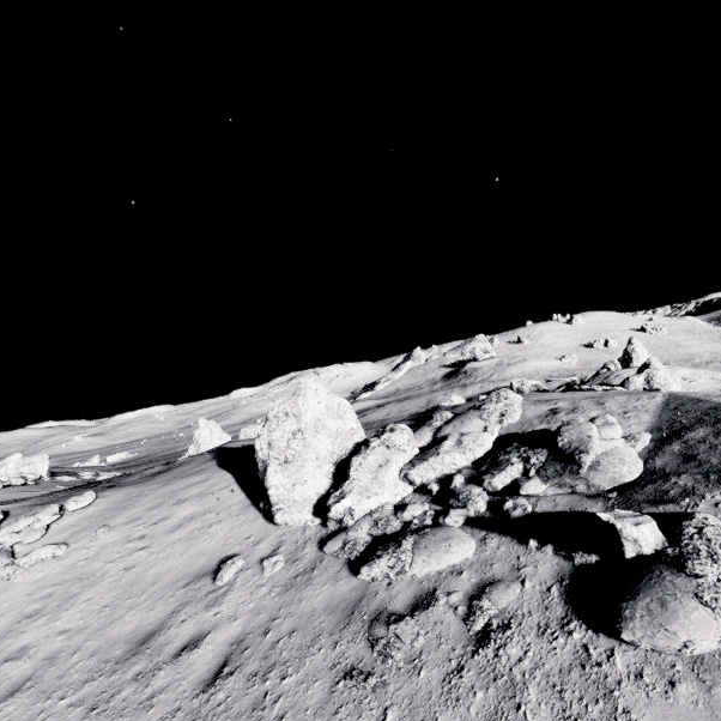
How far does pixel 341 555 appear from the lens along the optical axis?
24.9 feet

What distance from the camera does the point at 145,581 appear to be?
9024 mm

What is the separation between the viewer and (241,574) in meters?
8.20

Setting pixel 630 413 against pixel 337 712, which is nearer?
pixel 337 712

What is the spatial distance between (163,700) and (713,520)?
8.07 meters

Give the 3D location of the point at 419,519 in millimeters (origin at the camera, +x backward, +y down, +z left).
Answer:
(-7690, 3190, -1191)

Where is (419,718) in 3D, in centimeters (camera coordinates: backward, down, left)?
(-429, 396, -66)

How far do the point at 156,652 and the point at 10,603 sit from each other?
18.7 ft

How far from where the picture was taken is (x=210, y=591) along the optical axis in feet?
26.2

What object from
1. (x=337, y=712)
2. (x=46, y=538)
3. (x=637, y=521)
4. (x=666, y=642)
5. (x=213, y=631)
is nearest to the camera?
(x=666, y=642)

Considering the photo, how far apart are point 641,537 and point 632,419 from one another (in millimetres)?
5495

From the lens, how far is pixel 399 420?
603 inches

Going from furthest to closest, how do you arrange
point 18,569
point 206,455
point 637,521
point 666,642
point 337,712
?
1. point 206,455
2. point 18,569
3. point 637,521
4. point 337,712
5. point 666,642

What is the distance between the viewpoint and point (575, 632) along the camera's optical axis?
4.50m

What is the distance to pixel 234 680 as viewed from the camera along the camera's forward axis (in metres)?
5.75

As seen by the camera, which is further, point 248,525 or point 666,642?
point 248,525

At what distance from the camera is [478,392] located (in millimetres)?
64039

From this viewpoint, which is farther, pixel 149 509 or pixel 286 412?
pixel 149 509

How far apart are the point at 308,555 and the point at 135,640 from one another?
11.1ft

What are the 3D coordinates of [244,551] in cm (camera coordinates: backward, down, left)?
(-896, 443, 265)

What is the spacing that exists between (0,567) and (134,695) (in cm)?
847

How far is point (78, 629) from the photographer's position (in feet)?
26.5

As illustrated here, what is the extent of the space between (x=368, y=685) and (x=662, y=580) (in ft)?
12.2
